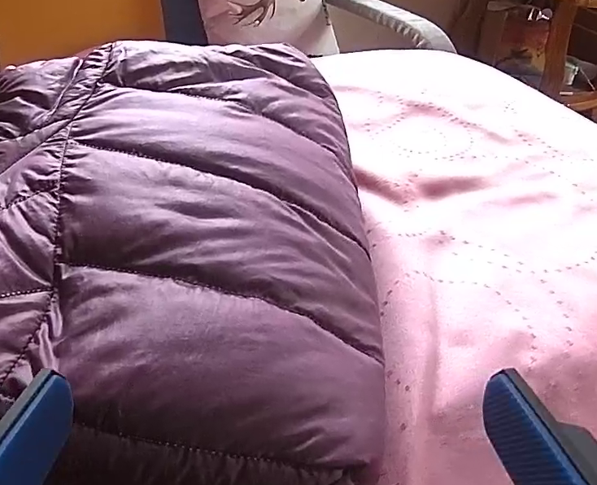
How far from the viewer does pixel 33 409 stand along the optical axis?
0.090 meters

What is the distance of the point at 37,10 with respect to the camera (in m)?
0.869

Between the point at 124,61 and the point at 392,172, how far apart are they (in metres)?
0.229

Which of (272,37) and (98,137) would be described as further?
(272,37)

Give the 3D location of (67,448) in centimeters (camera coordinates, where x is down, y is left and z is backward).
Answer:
(5.7, 6.3, -12.0)

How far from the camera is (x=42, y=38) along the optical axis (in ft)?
2.946

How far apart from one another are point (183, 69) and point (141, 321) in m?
0.172

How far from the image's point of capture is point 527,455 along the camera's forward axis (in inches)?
3.51

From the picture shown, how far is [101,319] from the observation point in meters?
0.137

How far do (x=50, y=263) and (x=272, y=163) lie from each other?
101 mm

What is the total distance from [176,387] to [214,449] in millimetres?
20

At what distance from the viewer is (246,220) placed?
0.584 ft

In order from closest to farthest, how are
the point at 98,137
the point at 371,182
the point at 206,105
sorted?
the point at 98,137, the point at 206,105, the point at 371,182

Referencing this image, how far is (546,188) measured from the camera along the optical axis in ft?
1.257

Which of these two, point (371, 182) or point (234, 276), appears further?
point (371, 182)

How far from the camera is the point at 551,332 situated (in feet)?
0.849

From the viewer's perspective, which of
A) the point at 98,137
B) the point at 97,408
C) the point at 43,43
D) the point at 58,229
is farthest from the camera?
the point at 43,43

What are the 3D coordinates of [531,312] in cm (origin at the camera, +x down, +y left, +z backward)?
(4.1, -13.7, -27.0)

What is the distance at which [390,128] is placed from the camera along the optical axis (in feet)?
1.488

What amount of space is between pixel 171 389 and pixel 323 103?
0.195 meters

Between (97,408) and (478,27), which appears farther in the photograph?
(478,27)

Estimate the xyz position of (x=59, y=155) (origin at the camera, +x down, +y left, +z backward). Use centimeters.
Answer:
(-3.5, 9.5, -18.2)

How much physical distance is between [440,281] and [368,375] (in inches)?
5.51
